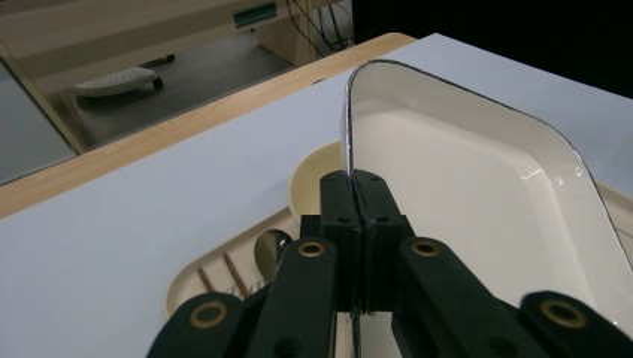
The segment joining the spoon at (x=270, y=249) and the bowl at (x=309, y=178) has a length of 2.7 in.
From the viewpoint of this photo, the bowl at (x=309, y=178) is 10.9 in away.
The spoon at (x=270, y=249) appears at a camera distance of 10.4 in.
The camera sees pixel (x=129, y=194) at a depth of 13.8 in.
Comparing pixel (x=427, y=270) and pixel (x=208, y=228), the more distant object is pixel (x=208, y=228).
Straight-line distance, pixel (x=520, y=224) to pixel (x=427, y=270): 6.0 in.
